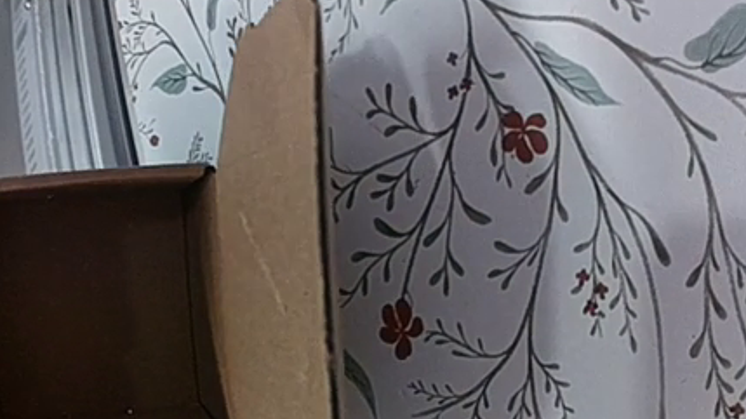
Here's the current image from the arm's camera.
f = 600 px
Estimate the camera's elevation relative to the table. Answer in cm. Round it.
15 centimeters.
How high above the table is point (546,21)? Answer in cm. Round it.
0 centimeters.
